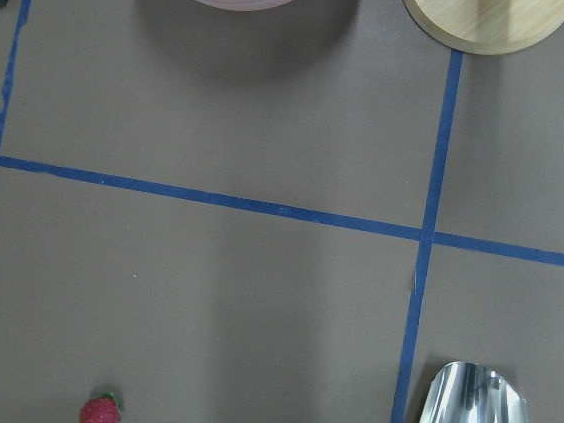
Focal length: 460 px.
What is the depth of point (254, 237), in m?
0.398
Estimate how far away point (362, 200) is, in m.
0.389
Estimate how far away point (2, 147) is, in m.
0.432
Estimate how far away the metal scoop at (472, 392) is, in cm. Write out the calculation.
True span ≈ 6.6 cm
Endpoints: (429, 392), (516, 392)
Span in the image = 516 - 429 = 87 px
Depth = focal length · true span / span in the image = 460 · 6.6 / 87 = 34.9 cm
